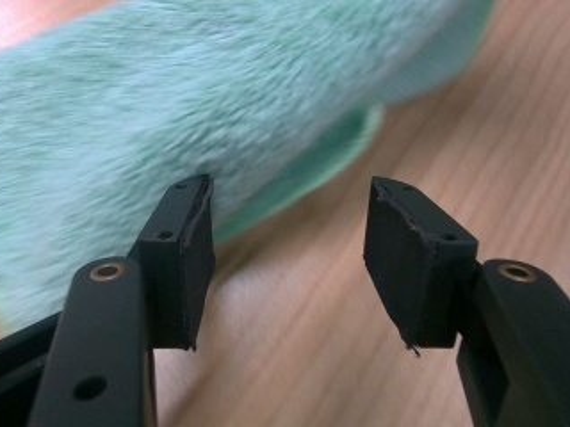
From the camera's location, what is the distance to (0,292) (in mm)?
104

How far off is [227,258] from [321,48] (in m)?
0.072

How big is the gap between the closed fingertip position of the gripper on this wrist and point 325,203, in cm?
3.4

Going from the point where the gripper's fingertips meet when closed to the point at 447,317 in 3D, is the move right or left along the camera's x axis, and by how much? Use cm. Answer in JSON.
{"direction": "right", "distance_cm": 2.8}

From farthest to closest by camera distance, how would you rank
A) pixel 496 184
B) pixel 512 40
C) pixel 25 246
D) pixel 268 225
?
pixel 512 40 > pixel 496 184 > pixel 268 225 > pixel 25 246

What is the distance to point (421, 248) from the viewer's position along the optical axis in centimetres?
7.7

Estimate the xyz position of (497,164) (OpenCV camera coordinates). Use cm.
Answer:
(8.8, -2.0, 16.4)

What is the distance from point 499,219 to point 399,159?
0.044 metres

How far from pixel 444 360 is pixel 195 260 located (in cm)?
9.0

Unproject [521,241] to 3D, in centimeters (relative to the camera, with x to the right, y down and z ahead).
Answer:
(8.8, 1.0, 14.8)

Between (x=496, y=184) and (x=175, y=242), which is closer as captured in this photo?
(x=175, y=242)

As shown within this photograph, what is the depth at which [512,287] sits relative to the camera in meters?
0.068

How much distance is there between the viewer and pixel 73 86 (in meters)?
0.141

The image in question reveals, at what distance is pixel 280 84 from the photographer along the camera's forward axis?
0.108 m

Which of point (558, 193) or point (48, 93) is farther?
point (558, 193)

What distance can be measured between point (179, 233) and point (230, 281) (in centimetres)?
5.6

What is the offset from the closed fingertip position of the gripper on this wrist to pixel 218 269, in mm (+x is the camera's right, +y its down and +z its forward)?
(-27, 17, 17)

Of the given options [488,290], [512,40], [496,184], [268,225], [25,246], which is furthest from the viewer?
[512,40]

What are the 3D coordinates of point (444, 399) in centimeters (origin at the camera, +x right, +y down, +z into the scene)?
(4.8, 5.7, 12.0)

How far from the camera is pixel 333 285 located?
0.132 metres

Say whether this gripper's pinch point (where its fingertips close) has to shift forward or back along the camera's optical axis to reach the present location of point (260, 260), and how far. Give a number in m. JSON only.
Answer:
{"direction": "forward", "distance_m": 0.021}

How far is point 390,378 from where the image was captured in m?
0.121

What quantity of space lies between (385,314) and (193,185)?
0.076 meters

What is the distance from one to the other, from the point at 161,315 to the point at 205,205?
0.092 feet

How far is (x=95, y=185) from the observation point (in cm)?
11.1

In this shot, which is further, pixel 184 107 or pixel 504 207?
pixel 504 207

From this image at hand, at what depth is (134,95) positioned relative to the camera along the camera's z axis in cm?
12.9
